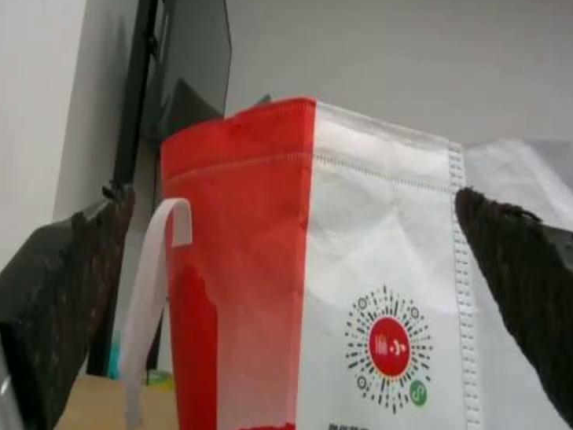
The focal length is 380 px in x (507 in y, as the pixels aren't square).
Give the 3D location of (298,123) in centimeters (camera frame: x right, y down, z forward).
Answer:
(0.6, -3.9, 21.7)

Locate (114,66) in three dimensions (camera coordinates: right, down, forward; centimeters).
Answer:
(-48.4, -31.3, 103.1)

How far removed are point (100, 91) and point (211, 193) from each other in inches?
34.65

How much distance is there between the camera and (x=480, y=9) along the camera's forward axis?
236.9cm

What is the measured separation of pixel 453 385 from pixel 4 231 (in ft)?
3.067

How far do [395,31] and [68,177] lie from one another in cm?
202.5

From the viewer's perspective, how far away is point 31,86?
0.836 metres

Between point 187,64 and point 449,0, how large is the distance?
2.009 meters

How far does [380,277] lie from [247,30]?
2291mm

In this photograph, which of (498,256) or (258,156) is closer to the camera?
(498,256)

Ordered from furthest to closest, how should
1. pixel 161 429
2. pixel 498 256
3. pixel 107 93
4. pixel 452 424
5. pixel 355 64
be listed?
pixel 355 64, pixel 107 93, pixel 161 429, pixel 452 424, pixel 498 256

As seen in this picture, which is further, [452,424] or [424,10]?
[424,10]

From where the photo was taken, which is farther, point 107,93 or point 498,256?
point 107,93

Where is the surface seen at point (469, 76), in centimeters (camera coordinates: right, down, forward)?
(109.0, -62.3, 233.3)

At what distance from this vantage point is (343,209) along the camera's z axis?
8.39 inches

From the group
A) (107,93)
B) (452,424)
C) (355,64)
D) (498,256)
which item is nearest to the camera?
(498,256)

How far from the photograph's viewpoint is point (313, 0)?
233.8 centimetres

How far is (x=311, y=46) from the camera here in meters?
2.277

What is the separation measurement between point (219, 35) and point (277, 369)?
1.353 m

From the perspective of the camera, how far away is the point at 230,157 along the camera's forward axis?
0.234 meters

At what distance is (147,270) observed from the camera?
24.5 centimetres

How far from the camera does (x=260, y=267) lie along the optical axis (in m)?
0.212

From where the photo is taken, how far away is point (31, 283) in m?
0.074
